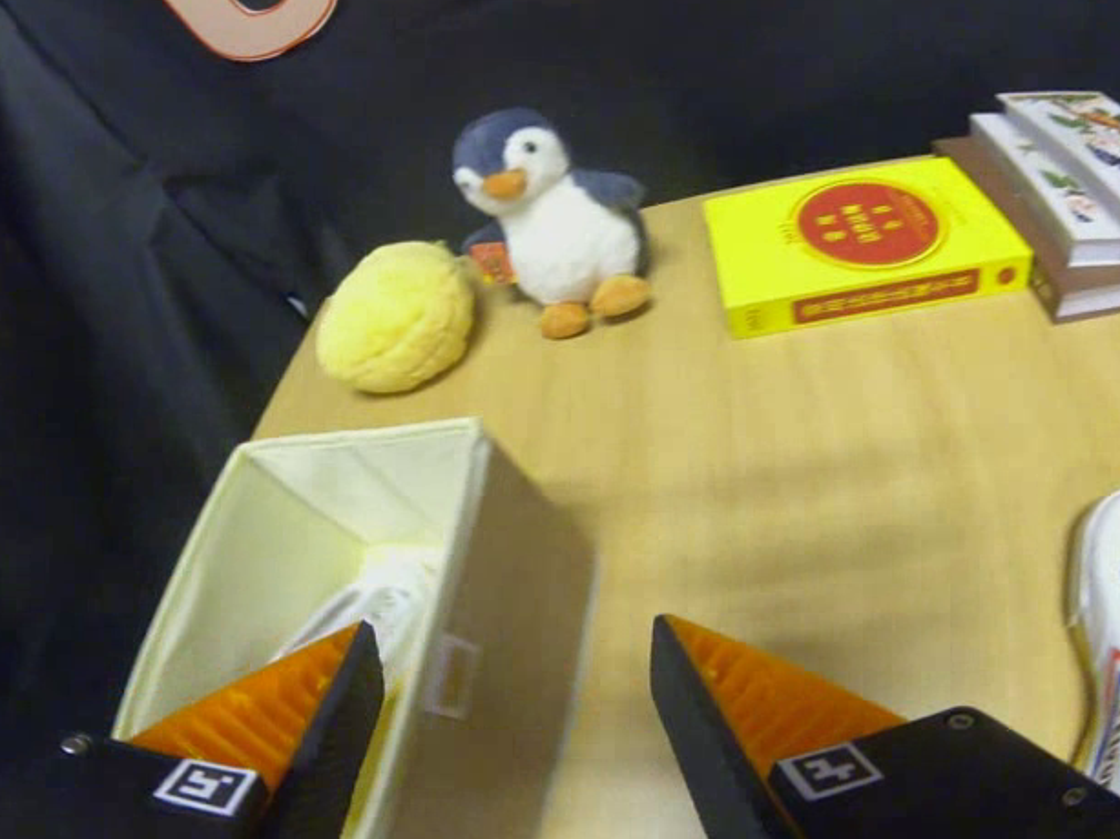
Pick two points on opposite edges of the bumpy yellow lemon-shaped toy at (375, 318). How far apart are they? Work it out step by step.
Physical size ≈ 14.4 cm
Edges: (321, 318), (473, 318)
Size in the image = 473 − 321 = 152 px
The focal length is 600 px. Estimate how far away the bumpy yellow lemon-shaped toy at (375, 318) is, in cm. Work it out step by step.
Depth = focal length × physical size ÷ size in the image = 600 × 14.4 ÷ 152 = 56.8 cm
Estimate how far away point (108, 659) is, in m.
0.779
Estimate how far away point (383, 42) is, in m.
0.617
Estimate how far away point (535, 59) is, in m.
0.591
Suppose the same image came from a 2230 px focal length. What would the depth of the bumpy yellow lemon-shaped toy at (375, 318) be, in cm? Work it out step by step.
Depth = focal length × physical size ÷ size in the image = 2230 × 14.4 ÷ 152 = 211.3 cm
